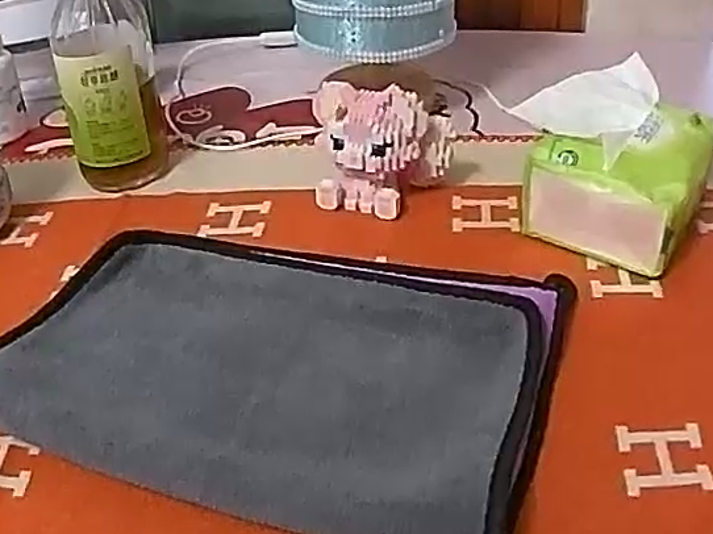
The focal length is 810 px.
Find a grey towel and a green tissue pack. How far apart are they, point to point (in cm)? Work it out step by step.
Grey towel: pixel (358, 405), depth ≈ 40.5 cm
Green tissue pack: pixel (621, 211), depth ≈ 47.6 cm
Difference in the image plane ≈ 19.2 cm
Depth difference = 47.6 - 40.5 = 7.1 cm
Distance = sqrt(difference in the image plane^2 + depth difference^2) = sqrt(19.2^2 + 7.1^2) = 20.5 cm
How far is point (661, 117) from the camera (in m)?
0.513
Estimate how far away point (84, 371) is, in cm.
41.6
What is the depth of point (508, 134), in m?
0.636
